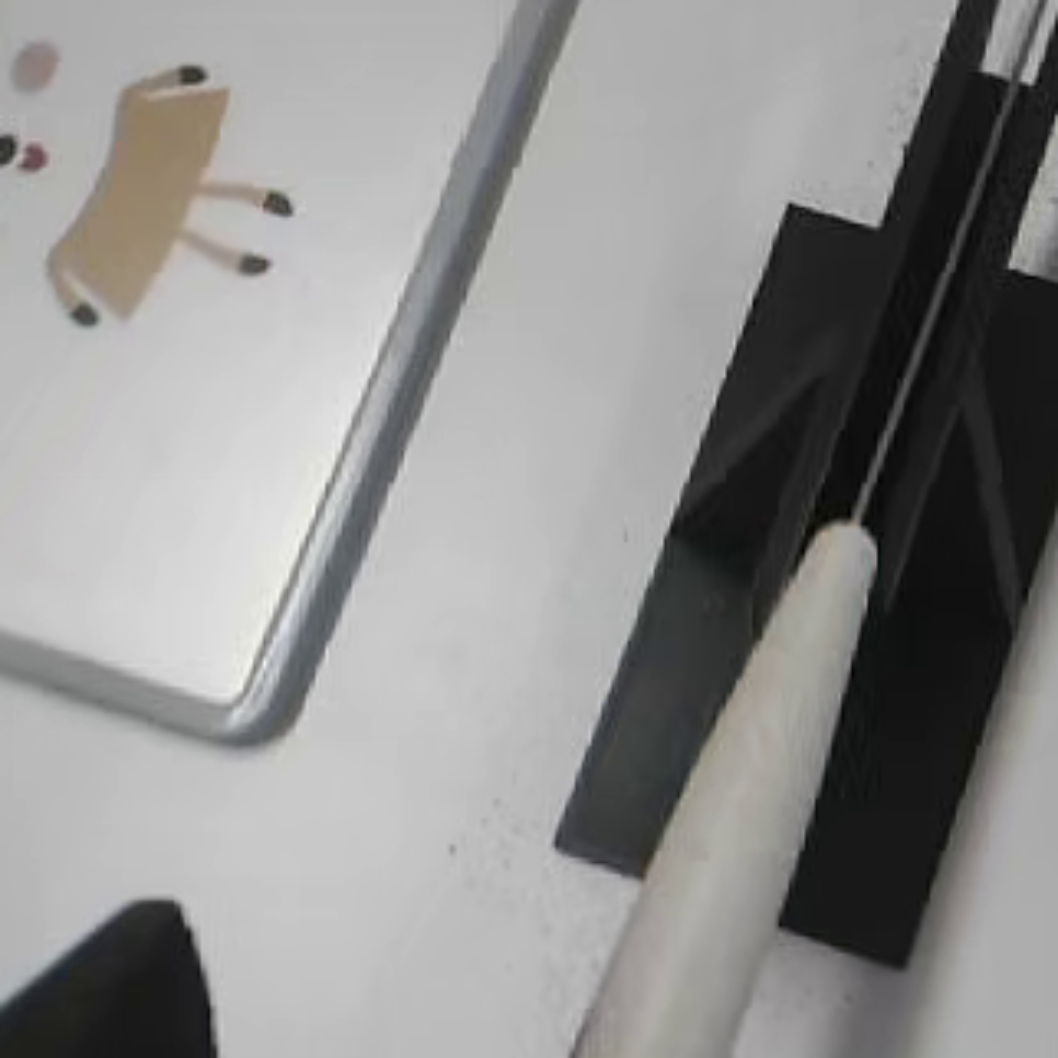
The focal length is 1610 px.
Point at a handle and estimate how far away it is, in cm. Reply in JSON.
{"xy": [675, 1046], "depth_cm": 19.0}
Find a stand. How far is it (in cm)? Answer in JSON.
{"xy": [938, 451], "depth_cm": 22.4}
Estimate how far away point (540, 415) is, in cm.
35.8
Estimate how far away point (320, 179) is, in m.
0.36
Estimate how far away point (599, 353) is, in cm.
35.9
